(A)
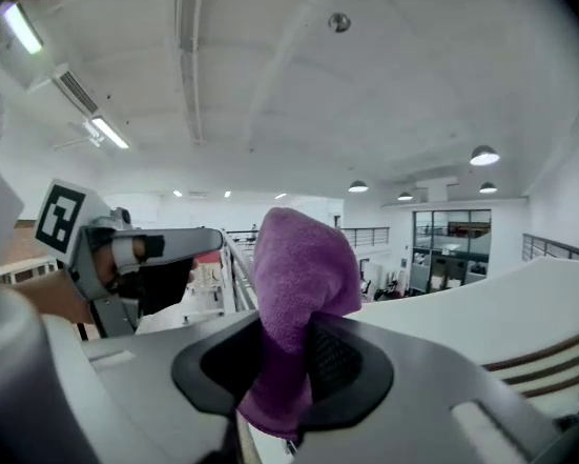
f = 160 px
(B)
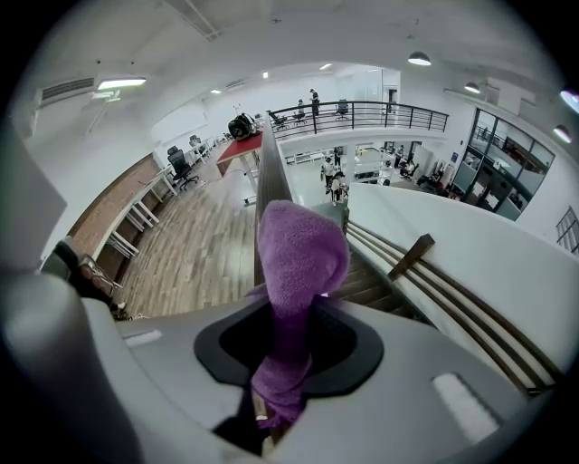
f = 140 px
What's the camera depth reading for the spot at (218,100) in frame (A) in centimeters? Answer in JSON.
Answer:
{"value_cm": 231}
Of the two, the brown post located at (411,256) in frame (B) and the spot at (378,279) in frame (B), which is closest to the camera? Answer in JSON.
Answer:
{"value": "brown post located at (411,256) in frame (B)"}
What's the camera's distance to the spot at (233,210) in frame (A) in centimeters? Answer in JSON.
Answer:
{"value_cm": 722}
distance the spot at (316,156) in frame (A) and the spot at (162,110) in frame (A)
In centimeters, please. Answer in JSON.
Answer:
{"value_cm": 420}
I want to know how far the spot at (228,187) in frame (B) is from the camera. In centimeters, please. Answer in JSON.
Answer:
{"value_cm": 262}
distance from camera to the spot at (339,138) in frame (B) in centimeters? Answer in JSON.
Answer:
{"value_cm": 359}
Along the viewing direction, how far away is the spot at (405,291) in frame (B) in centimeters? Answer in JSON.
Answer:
{"value_cm": 161}
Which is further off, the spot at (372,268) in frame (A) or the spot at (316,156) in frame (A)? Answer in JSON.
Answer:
{"value": "spot at (372,268) in frame (A)"}
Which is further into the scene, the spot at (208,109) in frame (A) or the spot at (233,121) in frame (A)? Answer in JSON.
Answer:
{"value": "spot at (233,121) in frame (A)"}
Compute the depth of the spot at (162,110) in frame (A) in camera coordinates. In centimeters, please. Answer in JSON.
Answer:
{"value_cm": 208}
